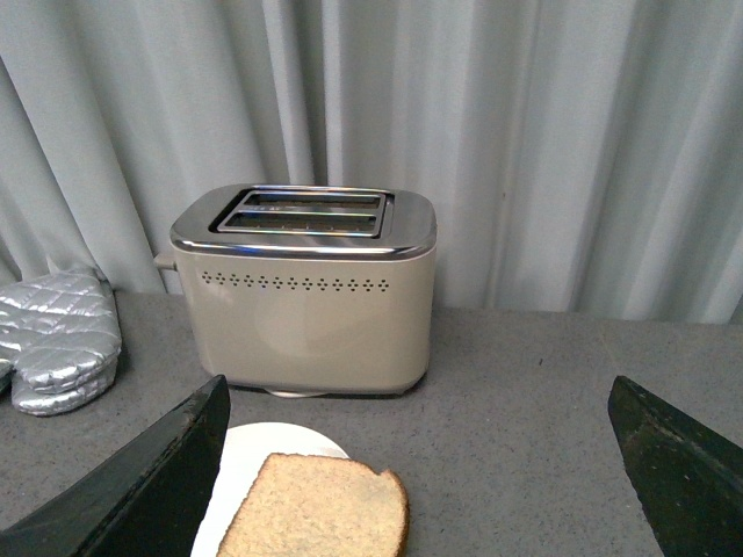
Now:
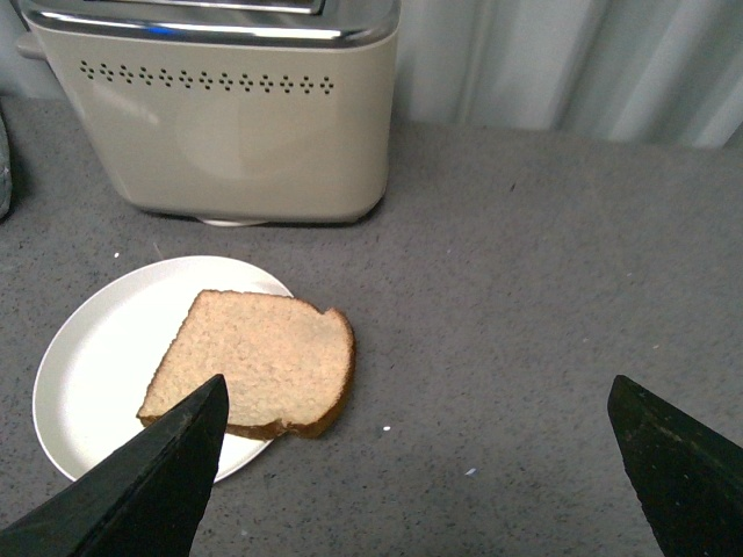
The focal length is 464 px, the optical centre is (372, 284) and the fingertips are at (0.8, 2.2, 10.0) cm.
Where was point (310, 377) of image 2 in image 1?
[368, 534]
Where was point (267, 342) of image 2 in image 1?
[329, 502]
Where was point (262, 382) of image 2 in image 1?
[325, 539]
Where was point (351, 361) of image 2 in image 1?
[405, 519]
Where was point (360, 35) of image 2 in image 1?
[408, 250]
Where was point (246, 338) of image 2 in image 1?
[310, 497]
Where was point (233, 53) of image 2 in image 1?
[314, 265]
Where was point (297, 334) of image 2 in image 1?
[356, 494]
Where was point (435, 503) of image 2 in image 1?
out of view
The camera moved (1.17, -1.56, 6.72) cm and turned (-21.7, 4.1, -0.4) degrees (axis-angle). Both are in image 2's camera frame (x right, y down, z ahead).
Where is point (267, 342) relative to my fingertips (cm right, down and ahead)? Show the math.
Match in image 1: (329, 502)
Lens distortion: small
With the camera's turn undone = (329, 502) rotated by (21.7, -4.1, 0.4) degrees = (300, 313)
Shift in x = 300 - 267 = 33 px
Pixels from centre = 300 - 372 = -72 px
Depth = (focal length * move right - pixels from centre * move ahead) / shift = (464 * 1.17 - (-72) * 6.72) / 33 = (542.88 - (-483.84)) / 33 = 1026.72 / 33 = 31.1 cm
Right of the camera = (x - centre x) * depth / focal length = (267 - 372) * 31.1 / 464 = -7.0 cm
Down from the camera = (y - centre y) * depth / focal length = (342 - 284) * 31.1 / 464 = 3.9 cm
Offset = (right, down, depth) - fingertips = (-7.0, 3.9, 31.1) - (0.8, 2.2, 10.0) = (-7.8, 1.7, 21.1) cm
If I closed now, would that point be between the fingertips? no
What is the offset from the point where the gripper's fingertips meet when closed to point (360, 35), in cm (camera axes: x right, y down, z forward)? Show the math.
Match in image 1: (408, 250)
Lens distortion: small, but the point shifts too little to triangulate reliably
Depth: about 28.9 cm
Right of the camera: about -0.7 cm
Down from the camera: about -15.7 cm
Offset = (right, down, depth) - fingertips = (-0.7, -15.7, 28.9) - (0.8, 2.2, 10.0) = (-1.5, -17.9, 18.9) cm
If I closed now, would that point be between the fingertips? no
